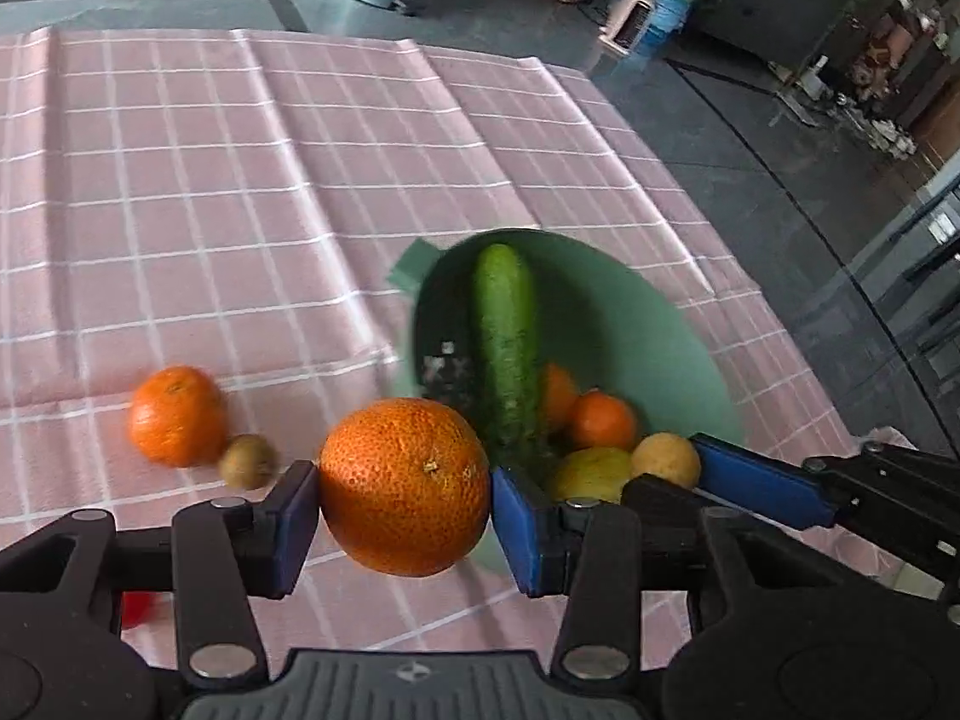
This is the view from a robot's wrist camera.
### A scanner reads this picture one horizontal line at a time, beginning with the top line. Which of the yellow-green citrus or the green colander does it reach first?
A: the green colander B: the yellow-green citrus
A

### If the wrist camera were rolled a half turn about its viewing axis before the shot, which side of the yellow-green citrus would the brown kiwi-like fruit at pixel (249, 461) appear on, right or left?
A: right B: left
A

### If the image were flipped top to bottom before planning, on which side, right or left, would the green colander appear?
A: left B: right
B

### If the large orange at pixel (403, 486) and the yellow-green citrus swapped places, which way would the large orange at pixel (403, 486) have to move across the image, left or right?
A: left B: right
B

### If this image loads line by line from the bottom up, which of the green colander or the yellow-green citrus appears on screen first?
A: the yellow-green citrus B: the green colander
A

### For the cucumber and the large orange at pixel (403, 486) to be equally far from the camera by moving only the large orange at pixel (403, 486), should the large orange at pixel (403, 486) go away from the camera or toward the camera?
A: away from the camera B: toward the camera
A

